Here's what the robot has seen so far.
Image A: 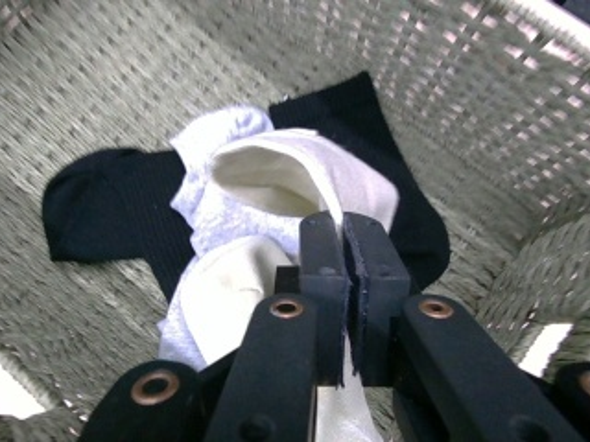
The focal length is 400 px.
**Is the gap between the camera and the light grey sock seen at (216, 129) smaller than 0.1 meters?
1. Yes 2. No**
2

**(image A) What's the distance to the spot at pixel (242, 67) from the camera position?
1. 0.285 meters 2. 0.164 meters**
1

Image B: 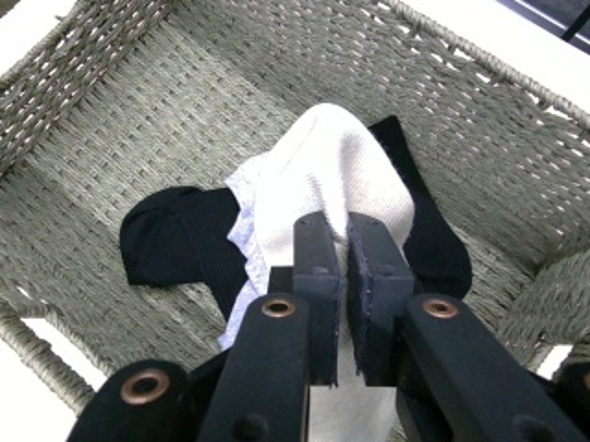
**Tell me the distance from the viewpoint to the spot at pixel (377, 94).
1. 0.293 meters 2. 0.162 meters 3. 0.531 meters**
1

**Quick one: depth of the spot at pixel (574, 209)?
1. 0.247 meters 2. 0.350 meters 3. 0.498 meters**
1

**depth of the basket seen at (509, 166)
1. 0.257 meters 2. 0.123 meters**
1

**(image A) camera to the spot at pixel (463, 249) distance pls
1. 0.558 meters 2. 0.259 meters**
2

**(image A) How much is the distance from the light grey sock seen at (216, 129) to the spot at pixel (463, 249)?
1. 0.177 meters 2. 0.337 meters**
1

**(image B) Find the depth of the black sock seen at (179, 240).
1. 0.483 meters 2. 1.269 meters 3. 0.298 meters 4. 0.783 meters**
3

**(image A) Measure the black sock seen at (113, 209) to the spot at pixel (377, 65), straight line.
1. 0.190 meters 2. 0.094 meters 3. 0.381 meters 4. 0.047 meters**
1

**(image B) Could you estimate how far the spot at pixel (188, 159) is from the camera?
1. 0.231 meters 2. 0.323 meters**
2

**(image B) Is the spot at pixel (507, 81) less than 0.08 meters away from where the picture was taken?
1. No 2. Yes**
1

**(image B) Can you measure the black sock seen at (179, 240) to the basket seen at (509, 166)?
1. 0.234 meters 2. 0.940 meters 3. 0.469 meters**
1

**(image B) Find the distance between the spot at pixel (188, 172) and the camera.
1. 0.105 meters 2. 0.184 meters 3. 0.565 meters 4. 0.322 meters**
4

